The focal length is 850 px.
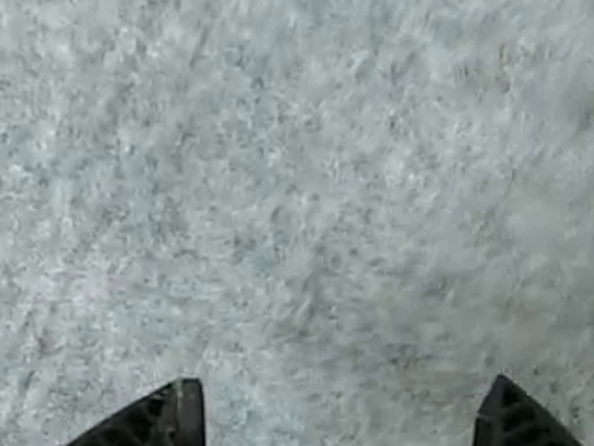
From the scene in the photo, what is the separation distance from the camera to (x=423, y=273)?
198 mm

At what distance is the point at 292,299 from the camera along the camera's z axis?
0.193m

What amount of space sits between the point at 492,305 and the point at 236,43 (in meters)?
0.084

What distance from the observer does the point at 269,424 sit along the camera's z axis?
0.193 m

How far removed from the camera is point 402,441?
0.646 ft

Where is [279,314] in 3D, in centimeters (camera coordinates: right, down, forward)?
(-0.4, 2.1, 19.3)

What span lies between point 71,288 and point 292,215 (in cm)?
5.2

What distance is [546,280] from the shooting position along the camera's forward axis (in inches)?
7.93

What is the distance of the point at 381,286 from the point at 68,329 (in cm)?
7.2

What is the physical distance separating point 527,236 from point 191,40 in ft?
0.292

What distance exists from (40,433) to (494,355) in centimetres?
10.6

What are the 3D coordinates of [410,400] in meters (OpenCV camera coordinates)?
(0.026, 0.041, 0.197)

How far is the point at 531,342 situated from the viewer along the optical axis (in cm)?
20.1

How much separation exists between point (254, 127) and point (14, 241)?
0.196ft

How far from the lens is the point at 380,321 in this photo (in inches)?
7.72

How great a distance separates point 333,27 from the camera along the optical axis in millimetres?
196

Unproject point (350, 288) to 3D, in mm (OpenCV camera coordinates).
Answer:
(12, 15, 195)

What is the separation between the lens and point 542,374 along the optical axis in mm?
201
